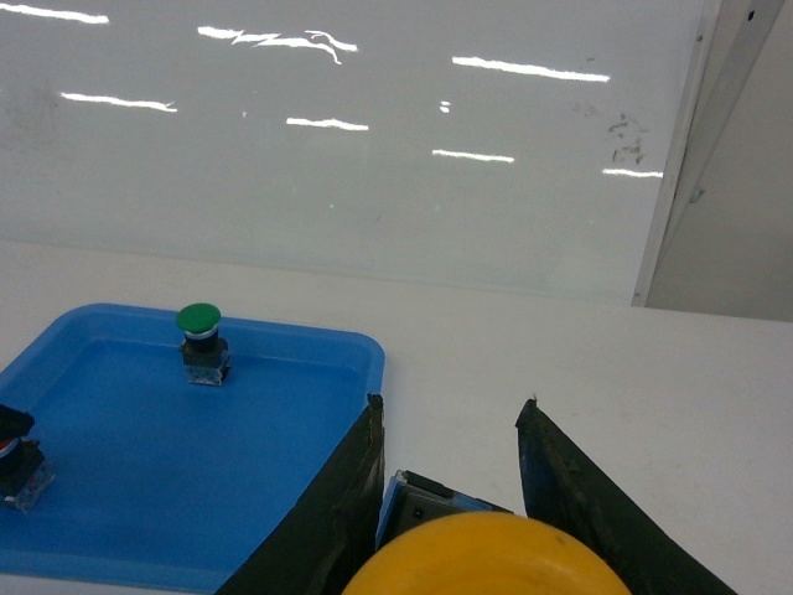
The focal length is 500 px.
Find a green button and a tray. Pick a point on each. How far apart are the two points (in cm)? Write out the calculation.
Green button: pixel (196, 319), depth ≈ 43.7 cm
Tray: pixel (180, 474), depth ≈ 40.0 cm
Gap in the image plane ≈ 12.4 cm
Depth gap = 43.7 - 40.0 = 3.7 cm
Straight-line distance = √(gap in the image plane² + depth gap²) = √(12.4² + 3.7²) = 12.9 cm
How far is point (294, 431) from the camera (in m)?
0.44
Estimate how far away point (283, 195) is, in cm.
63.7
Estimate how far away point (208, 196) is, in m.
0.64
